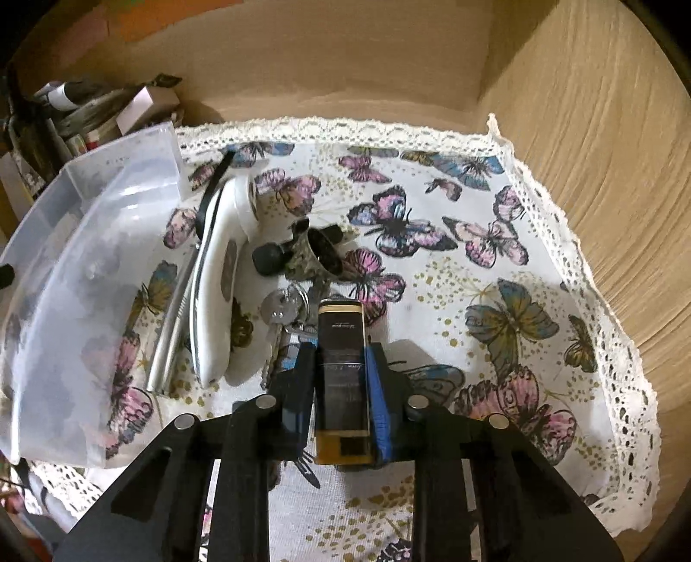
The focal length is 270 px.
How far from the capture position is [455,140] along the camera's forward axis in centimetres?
25.3

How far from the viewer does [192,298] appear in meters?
0.117

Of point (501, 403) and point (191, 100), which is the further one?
point (191, 100)

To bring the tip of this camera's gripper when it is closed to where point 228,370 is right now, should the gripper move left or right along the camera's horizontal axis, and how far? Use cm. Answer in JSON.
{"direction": "left", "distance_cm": 5.8}

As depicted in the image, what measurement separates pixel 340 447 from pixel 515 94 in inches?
13.26

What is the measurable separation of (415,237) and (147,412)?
0.204m

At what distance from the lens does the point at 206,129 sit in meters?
0.243

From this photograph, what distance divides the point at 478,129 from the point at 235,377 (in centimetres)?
38.8

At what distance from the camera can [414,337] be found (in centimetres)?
13.6

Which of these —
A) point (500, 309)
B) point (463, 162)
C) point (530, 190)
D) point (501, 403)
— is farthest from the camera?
point (463, 162)

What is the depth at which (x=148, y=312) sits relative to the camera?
0.141 m

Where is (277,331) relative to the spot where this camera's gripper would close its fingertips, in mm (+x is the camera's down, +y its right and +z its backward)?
(-13, -34, -11)

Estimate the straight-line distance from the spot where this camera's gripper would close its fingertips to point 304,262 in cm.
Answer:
5.5

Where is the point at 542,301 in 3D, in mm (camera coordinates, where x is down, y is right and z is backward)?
(10, 140, -144)

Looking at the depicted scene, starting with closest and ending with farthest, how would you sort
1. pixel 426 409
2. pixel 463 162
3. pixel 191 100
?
pixel 426 409, pixel 463 162, pixel 191 100

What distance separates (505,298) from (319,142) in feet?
0.779

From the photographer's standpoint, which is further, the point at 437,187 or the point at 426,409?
the point at 437,187

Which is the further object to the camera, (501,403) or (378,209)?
(378,209)

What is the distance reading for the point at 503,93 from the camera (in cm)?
19.9

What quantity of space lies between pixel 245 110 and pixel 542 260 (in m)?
0.396

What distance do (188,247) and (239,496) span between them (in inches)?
6.97

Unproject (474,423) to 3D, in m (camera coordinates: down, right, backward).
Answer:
(0.042, 0.042, -0.066)

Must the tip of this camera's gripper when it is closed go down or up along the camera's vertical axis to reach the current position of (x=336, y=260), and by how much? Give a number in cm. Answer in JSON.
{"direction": "up", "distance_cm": 5.2}

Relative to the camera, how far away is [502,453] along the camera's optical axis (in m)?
0.051

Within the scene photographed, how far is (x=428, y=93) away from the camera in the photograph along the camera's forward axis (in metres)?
0.271

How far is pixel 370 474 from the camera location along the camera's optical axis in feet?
0.311

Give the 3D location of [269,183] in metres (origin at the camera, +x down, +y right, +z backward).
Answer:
(-0.092, -0.061, -0.220)
